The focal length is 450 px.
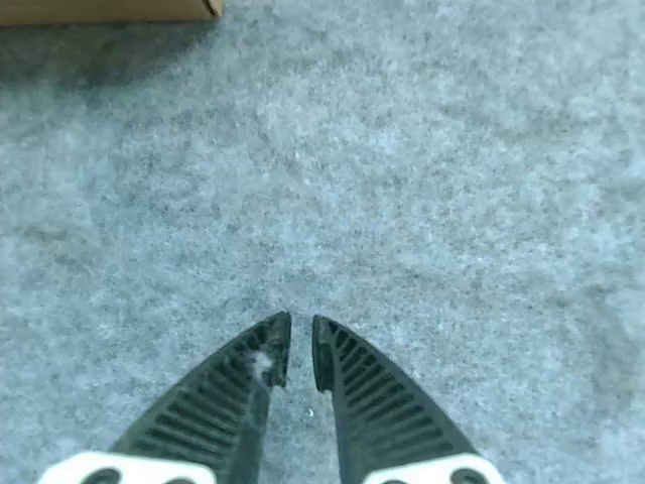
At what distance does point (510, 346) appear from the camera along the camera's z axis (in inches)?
5.30

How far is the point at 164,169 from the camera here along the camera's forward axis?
5.93 inches

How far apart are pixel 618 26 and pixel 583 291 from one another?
8.7 centimetres

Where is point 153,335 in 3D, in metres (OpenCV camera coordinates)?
(-0.056, 0.029, 0.142)

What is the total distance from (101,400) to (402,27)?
15.3 centimetres

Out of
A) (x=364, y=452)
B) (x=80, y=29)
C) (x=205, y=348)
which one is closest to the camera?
(x=364, y=452)

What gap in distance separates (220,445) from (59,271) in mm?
97

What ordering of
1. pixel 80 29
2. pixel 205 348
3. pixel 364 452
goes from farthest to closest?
pixel 80 29 → pixel 205 348 → pixel 364 452

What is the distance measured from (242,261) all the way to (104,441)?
2.64 inches

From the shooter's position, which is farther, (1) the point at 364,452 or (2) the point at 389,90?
(2) the point at 389,90

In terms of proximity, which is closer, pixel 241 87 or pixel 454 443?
pixel 454 443

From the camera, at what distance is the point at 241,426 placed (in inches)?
3.43

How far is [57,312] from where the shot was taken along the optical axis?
14.4cm

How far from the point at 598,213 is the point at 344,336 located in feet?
0.284

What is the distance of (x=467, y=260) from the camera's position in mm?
139

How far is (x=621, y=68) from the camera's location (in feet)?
0.474

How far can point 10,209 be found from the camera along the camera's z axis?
15.2cm

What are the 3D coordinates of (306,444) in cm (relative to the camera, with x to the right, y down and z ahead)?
(-0.8, 5.9, 13.3)

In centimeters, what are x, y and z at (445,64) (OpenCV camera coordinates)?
(3.7, -5.9, 15.0)

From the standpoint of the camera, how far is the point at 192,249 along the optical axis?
0.146m

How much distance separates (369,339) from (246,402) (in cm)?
5.4

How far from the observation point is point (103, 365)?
0.141 meters

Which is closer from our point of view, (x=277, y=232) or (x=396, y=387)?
(x=396, y=387)
